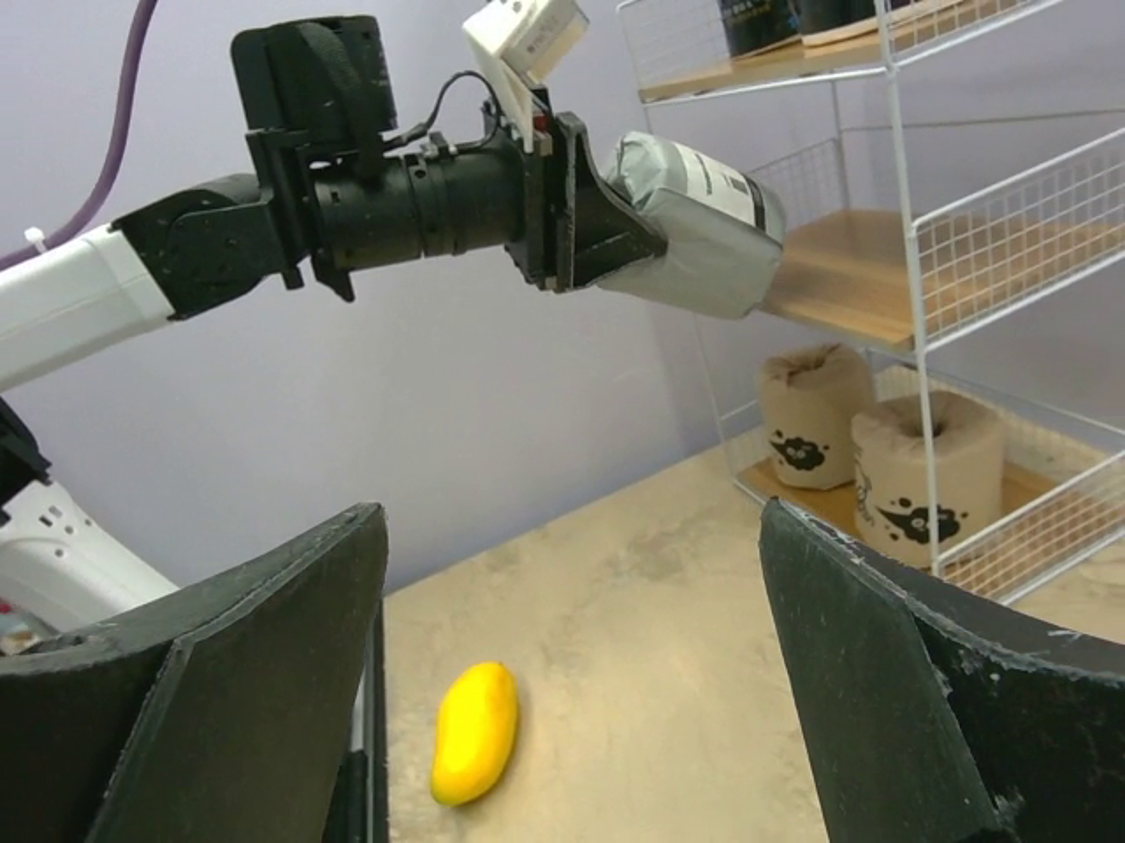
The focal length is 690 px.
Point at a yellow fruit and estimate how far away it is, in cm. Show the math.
Pixel: (479, 712)
Opposite edges: (467, 802), (484, 662)
Apparent span = √((484 - 467)² + (802 - 662)²) = 141 px
Physical span ≈ 10.9 cm
Depth = focal length × physical span / apparent span = 690 × 10.9 / 141 = 53.3 cm
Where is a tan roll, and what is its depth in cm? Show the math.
Pixel: (814, 387)
Opposite edges: (807, 349), (833, 485)
Apparent span = √((833 - 807)² + (485 - 349)²) = 138 px
Physical span ≈ 13.9 cm
Depth = focal length × physical span / apparent span = 690 × 13.9 / 138 = 69.5 cm
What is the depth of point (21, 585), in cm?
43.3
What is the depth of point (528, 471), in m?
0.839
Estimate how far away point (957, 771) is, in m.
0.071
